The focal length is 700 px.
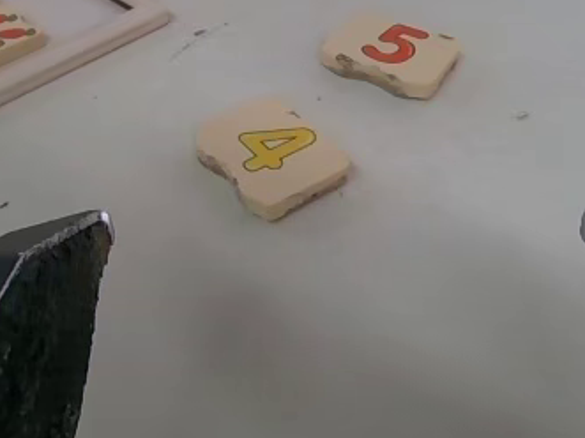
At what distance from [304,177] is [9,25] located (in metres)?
0.11

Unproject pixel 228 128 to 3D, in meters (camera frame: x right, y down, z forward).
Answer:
(-0.016, -0.023, 0.175)

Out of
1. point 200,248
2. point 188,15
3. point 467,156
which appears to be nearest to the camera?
point 200,248

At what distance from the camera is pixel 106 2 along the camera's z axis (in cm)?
22.0

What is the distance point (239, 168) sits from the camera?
0.16 metres

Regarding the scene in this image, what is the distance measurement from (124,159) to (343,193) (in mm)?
55

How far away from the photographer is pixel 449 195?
0.16 meters

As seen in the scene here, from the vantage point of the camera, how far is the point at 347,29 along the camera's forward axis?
206 millimetres

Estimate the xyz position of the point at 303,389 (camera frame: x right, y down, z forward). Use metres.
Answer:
(0.002, 0.032, 0.129)

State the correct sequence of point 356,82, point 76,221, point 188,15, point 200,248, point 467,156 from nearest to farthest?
point 76,221
point 200,248
point 467,156
point 356,82
point 188,15

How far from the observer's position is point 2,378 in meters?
0.07

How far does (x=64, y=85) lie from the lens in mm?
192

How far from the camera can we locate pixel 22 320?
72 millimetres

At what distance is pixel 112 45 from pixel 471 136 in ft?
0.35

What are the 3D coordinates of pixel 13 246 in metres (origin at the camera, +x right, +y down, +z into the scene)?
(-0.032, 0.003, 0.078)

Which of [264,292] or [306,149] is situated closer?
[264,292]

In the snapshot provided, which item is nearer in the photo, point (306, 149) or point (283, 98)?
point (306, 149)

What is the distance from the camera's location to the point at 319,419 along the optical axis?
125 millimetres

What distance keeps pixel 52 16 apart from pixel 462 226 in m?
0.14

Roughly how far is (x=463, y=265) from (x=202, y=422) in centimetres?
6.4

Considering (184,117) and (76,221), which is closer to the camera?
(76,221)

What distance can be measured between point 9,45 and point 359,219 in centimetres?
11.5

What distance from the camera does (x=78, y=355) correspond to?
89mm
